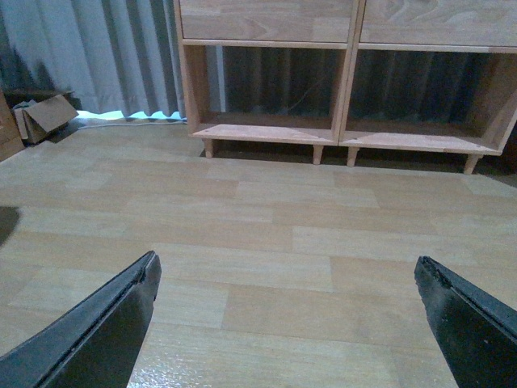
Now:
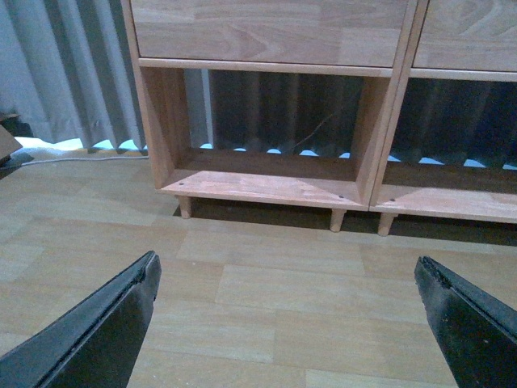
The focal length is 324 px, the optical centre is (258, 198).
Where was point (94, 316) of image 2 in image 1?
on the gripper
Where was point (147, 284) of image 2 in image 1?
on the gripper
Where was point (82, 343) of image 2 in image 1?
on the gripper
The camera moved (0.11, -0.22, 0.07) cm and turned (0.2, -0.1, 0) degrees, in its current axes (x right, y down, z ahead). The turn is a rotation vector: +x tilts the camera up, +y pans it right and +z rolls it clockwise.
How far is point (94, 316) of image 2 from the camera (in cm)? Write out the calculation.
Match in image 1: it moves with the camera, so can't triangulate
Depth ~ 7.1 cm
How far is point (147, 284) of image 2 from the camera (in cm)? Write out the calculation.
Match in image 1: it moves with the camera, so can't triangulate
Depth ~ 9.0 cm
